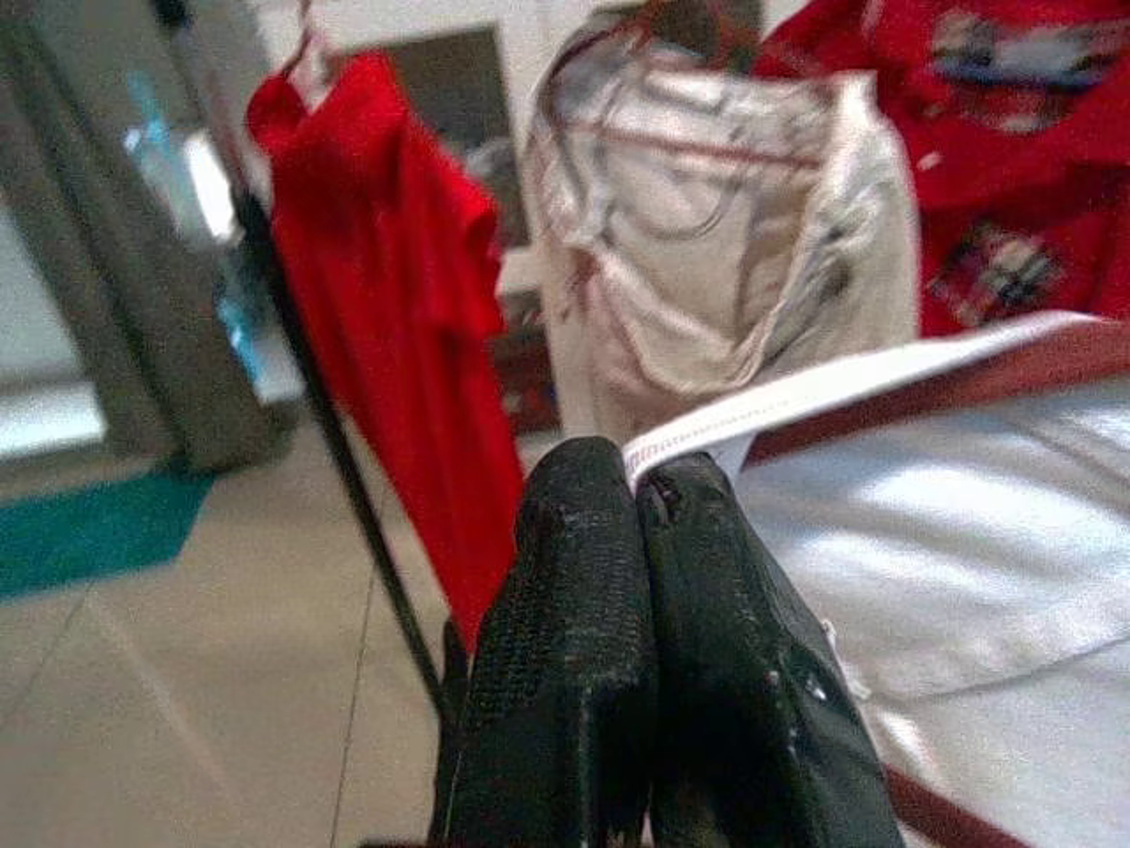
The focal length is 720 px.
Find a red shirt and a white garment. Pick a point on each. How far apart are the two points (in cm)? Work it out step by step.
Red shirt: at (382, 225), depth ≈ 53.1 cm
White garment: at (712, 274), depth ≈ 61.5 cm
Offset in the image plane ≈ 26.4 cm
Depth offset = 61.5 - 53.1 = 8.4 cm
Straight-line distance = √(offset in the image plane² + depth offset²) = √(26.4² + 8.4²) = 27.7 cm
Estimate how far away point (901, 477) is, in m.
0.110
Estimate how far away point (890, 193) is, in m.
0.488
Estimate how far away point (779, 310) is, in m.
0.507
